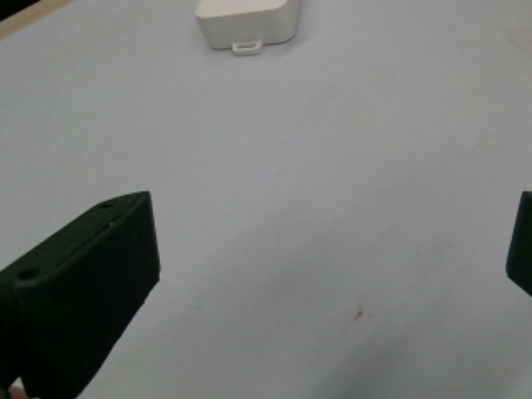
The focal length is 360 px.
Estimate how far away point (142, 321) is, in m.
0.17
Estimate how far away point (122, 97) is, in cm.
26.5
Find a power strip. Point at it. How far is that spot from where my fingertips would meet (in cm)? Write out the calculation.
Where the fingertips would meet: at (336, 223), depth ~ 11.4 cm
Power strip: at (246, 24), depth ~ 25.1 cm
Ahead = object depth - fingertip depth = 25.1 - 11.4 = 13.7 cm
Right of the fingertips ~ -5.1 cm
Down from the fingertips ~ -13.0 cm
Distance = sqrt(ahead**2 + right**2 + down**2) = sqrt(13.7**2 + (-5.1)**2 + (-13.0)**2) = 19.6 cm
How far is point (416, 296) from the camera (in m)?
0.16
